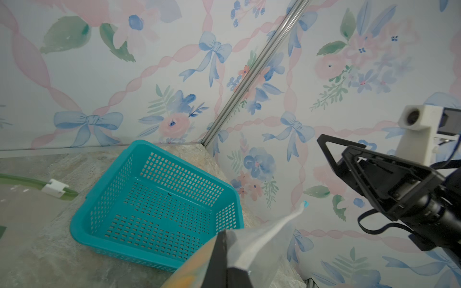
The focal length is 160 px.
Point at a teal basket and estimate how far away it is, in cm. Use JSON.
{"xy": [156, 207], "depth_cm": 45.0}
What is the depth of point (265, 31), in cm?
61.0
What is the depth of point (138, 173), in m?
0.469
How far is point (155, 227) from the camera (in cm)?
40.8
